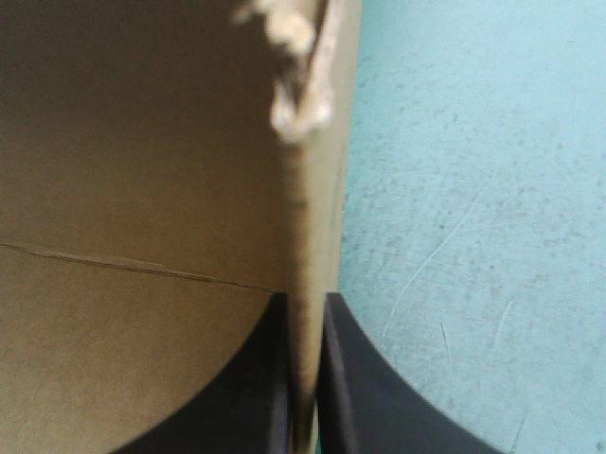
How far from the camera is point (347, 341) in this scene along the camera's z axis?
93 mm

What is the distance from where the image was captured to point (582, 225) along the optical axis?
24.4cm

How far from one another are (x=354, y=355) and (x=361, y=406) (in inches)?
0.67

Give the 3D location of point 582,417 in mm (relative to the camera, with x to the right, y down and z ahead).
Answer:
(124, 94, 207)

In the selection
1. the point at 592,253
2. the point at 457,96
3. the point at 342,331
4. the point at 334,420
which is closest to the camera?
the point at 334,420

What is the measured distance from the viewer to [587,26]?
300 millimetres

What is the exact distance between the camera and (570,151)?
0.264 m

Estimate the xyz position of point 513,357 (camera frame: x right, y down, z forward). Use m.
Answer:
(0.099, 0.072, 0.221)

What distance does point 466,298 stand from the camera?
0.234 metres

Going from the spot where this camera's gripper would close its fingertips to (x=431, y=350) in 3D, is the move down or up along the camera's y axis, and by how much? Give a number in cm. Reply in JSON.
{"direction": "down", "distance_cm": 3.8}

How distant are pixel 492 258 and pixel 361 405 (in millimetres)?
191

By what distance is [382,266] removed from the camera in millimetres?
245

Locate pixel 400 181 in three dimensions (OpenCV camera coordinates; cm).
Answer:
(5.6, -1.4, 26.6)

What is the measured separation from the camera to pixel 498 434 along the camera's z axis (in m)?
0.208

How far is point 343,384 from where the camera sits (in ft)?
0.258

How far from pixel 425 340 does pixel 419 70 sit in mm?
167

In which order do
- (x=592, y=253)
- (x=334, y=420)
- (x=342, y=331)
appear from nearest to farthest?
1. (x=334, y=420)
2. (x=342, y=331)
3. (x=592, y=253)

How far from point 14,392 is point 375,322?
6.90 inches

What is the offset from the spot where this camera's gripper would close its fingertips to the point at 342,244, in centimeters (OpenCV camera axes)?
(2.1, -1.1, 13.0)

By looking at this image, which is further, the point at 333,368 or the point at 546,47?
the point at 546,47

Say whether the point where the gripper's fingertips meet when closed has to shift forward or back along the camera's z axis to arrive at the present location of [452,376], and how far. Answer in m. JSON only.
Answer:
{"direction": "forward", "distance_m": 0.097}

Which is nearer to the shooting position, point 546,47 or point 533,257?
point 533,257

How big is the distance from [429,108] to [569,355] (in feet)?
0.497

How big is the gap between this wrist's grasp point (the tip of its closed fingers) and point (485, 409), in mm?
135

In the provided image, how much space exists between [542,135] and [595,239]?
0.215 feet

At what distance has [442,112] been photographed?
283 mm

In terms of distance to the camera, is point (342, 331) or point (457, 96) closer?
point (342, 331)
